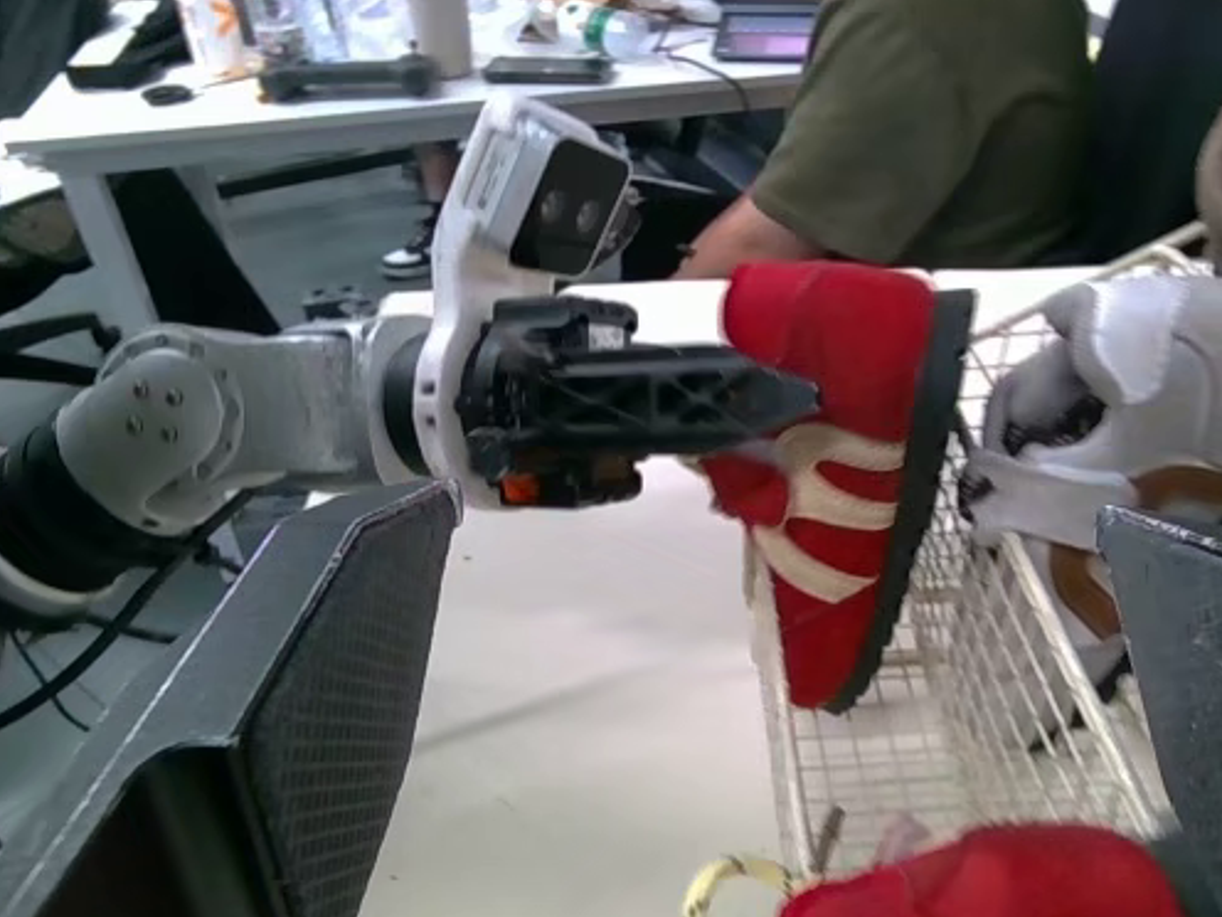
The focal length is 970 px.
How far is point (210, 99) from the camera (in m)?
1.070
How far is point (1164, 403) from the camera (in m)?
0.230
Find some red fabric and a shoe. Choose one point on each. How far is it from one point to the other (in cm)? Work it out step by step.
Red fabric: pixel (1058, 893), depth ~ 13.5 cm
Shoe: pixel (833, 499), depth ~ 27.3 cm
Gap in the image plane ~ 5.7 cm
Depth gap = 27.3 - 13.5 = 13.8 cm
Distance = sqrt(gap in the image plane**2 + depth gap**2) = sqrt(5.7**2 + 13.8**2) = 14.9 cm
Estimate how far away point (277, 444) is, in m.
0.305
